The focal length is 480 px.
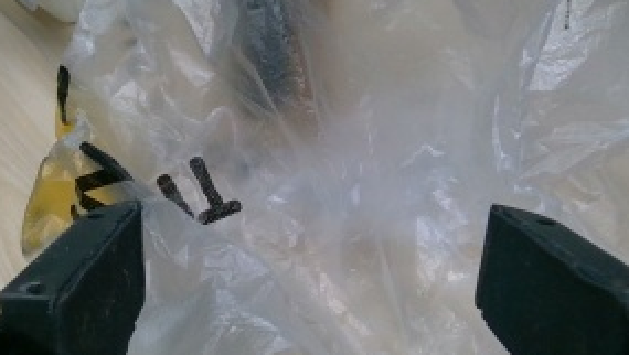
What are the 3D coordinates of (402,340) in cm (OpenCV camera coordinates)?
(3.4, 6.4, 19.1)

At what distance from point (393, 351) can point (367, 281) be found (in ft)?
0.102

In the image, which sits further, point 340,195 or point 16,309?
point 340,195

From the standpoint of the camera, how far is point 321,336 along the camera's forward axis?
0.626 feet

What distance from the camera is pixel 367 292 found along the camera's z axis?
20.3 centimetres

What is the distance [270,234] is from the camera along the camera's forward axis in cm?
22.1

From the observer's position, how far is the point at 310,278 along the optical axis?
20.6 centimetres

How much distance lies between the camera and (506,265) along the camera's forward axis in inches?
3.68

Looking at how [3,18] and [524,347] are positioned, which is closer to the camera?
[524,347]

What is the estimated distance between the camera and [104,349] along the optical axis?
0.074 meters

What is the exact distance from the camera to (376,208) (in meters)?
0.231

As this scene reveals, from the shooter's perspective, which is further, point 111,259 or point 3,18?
point 3,18

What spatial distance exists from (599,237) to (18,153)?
0.308m

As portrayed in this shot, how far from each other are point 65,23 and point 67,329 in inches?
14.37

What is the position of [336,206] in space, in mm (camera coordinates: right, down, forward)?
(10, 14, 230)

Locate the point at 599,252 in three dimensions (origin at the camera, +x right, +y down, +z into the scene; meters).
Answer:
(0.045, 0.012, 0.082)

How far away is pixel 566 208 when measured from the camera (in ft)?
0.820

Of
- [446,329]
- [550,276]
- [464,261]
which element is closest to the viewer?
[550,276]

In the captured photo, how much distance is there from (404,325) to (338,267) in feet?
0.117

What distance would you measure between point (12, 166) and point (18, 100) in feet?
0.208

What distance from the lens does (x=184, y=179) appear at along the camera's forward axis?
0.188 metres

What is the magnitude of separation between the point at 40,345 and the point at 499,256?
81 millimetres

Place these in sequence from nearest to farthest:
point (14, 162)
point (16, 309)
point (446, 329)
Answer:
point (16, 309)
point (446, 329)
point (14, 162)
